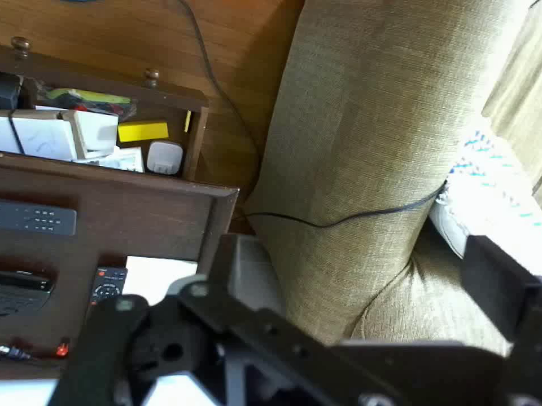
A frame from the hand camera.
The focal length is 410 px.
> depth of the spot at (407, 172)
Answer in cm. A rough figure will do. Answer in a sentence.
The distance between the lens and the spot at (407, 172) is 76 centimetres.
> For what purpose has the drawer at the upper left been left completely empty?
The drawer is not empty, as it contains several items.
> Please tell me the depth of the olive-brown fabric sofa at (357, 140) as seen from the camera. Answer in cm. A rough figure will do. Answer in a sentence.
The olive-brown fabric sofa at (357, 140) lies at roughly 81 centimetres from the camera.
> Camera distance of the small dark brown wooden desk at (148, 220)? Answer in cm. A rough figure will do. Answer in a sentence.
From the viewpoint of this photo, the small dark brown wooden desk at (148, 220) is 70 centimetres away.
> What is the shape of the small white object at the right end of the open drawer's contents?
A square with rounded corners.
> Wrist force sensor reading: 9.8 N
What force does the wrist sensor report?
The wrist sensor reports a force of 9.8 N.
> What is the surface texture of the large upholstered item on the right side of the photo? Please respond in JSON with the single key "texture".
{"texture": "woven"}
